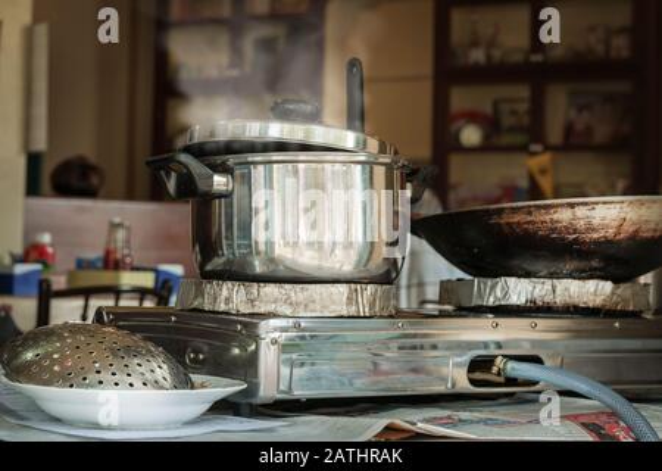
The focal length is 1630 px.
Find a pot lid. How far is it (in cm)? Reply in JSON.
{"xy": [278, 139], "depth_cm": 195.1}
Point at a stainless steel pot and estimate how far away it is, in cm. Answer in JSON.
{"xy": [294, 195], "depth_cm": 190.4}
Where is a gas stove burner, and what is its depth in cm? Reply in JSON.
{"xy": [287, 299], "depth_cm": 191.2}
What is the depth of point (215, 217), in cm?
194.8
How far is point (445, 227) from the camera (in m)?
2.126
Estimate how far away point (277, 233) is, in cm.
191.3
